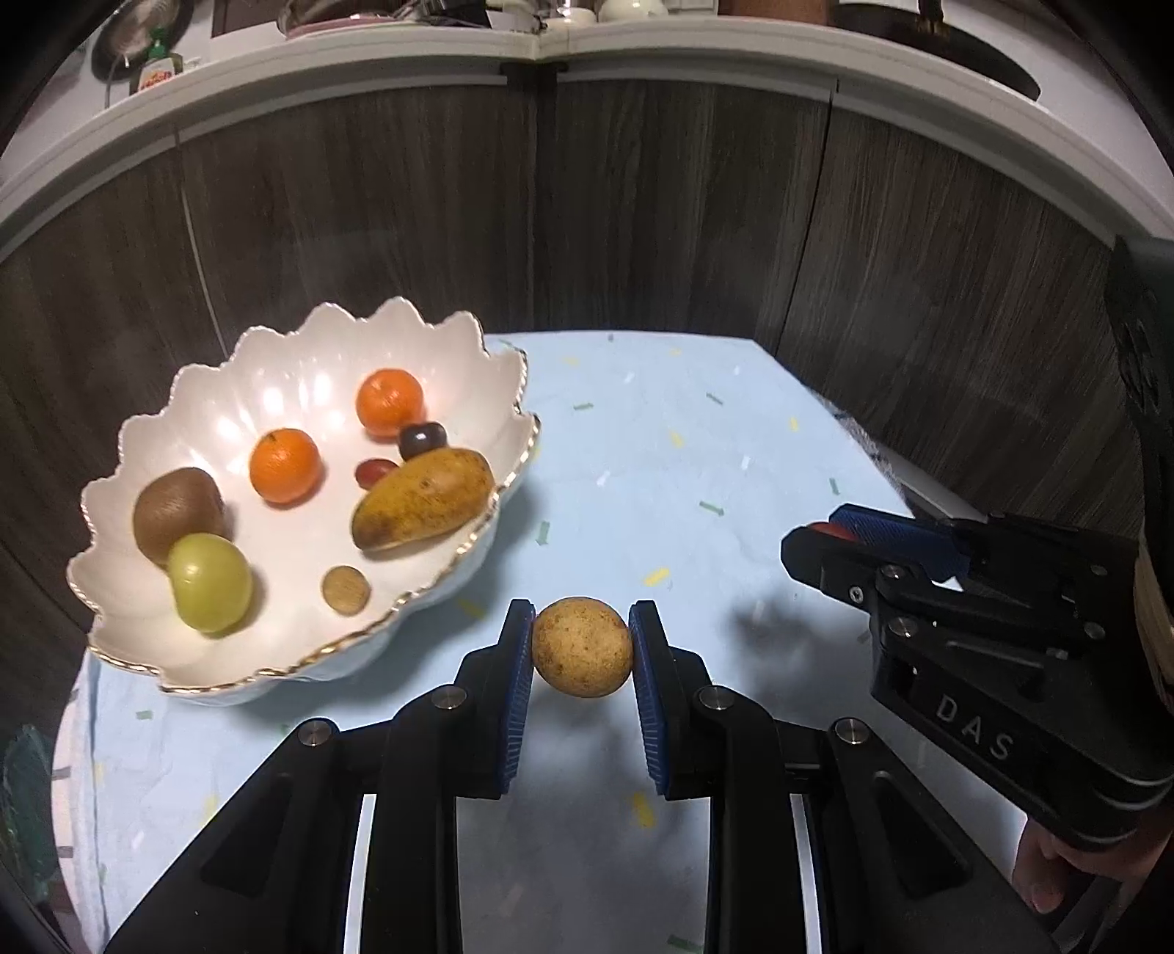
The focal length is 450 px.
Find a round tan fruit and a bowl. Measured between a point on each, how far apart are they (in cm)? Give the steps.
Round tan fruit: pixel (582, 646), depth ≈ 10.3 cm
Bowl: pixel (470, 346), depth ≈ 26.4 cm
Difference in the image plane ≈ 14.8 cm
Depth difference = 26.4 - 10.3 = 16.1 cm
Distance = sqrt(difference in the image plane^2 + depth difference^2) = sqrt(14.8^2 + 16.1^2) = 21.9 cm
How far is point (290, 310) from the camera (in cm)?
39.2
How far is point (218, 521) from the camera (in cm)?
19.4
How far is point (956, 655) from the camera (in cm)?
6.4
